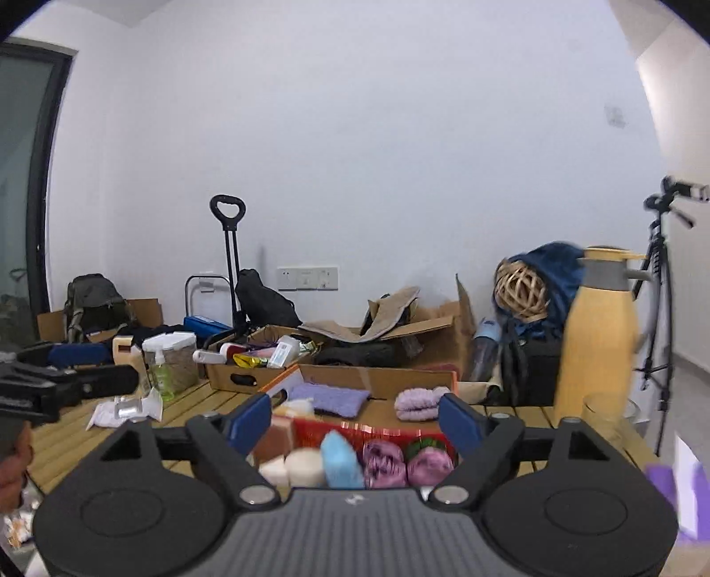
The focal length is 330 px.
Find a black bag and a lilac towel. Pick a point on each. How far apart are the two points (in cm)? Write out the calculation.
Black bag: pixel (265, 307), depth ≈ 106.0 cm
Lilac towel: pixel (331, 399), depth ≈ 59.6 cm
Gap across the image ≈ 31.8 cm
Depth gap = 106.0 − 59.6 = 46.4 cm
Total distance = √(gap across the image² + depth gap²) = √(31.8² + 46.4²) = 56.3 cm
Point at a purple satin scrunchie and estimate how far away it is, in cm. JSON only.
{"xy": [432, 465], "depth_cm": 35.3}
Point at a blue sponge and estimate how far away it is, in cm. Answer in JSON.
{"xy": [344, 473], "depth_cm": 34.5}
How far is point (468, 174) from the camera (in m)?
1.020
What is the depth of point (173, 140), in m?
1.283
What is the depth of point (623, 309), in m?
0.367
